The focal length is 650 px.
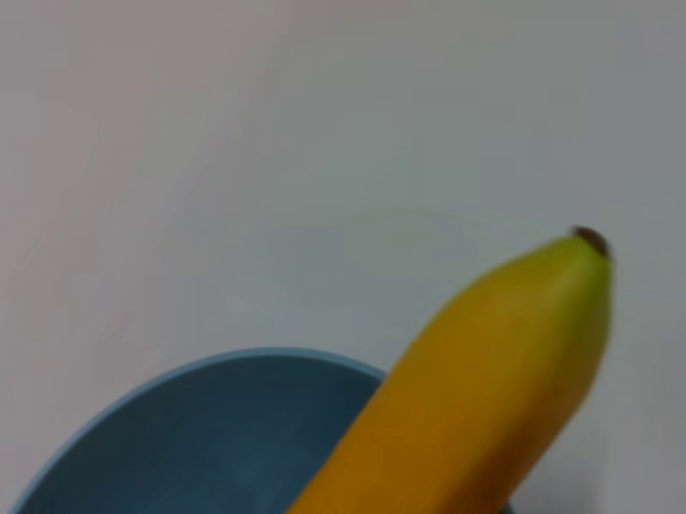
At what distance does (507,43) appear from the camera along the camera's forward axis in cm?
37.9

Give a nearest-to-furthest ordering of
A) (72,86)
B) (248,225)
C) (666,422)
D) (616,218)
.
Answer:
(666,422), (616,218), (248,225), (72,86)

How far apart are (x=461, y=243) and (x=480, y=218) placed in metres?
0.02

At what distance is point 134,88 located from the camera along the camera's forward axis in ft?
1.44

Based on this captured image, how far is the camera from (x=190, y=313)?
1.028 feet

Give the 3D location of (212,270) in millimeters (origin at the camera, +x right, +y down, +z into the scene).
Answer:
(-69, 6, 327)

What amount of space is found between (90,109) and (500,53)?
26.7 cm

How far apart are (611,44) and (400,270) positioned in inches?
7.09

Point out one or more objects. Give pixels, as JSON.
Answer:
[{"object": "bowl", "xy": [214, 440]}, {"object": "banana", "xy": [487, 386]}]

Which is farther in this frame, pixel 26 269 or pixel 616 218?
pixel 26 269

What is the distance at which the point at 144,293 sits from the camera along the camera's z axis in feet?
1.07

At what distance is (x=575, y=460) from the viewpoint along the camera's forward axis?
0.766ft

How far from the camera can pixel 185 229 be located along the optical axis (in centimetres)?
34.8

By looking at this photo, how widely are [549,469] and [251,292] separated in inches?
6.07

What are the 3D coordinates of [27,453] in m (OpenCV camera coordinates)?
(-0.142, 0.086, 0.288)

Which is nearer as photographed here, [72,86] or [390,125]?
[390,125]

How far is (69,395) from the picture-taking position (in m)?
0.30

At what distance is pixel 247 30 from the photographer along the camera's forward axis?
45.1 cm
